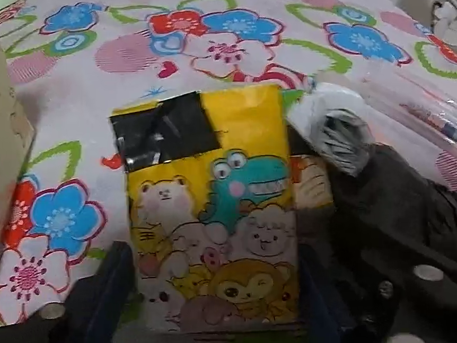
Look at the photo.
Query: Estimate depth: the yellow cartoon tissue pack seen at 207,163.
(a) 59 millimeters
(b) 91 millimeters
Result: b
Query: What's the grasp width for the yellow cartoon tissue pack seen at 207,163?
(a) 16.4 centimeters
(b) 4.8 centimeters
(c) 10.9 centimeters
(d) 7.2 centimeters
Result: b
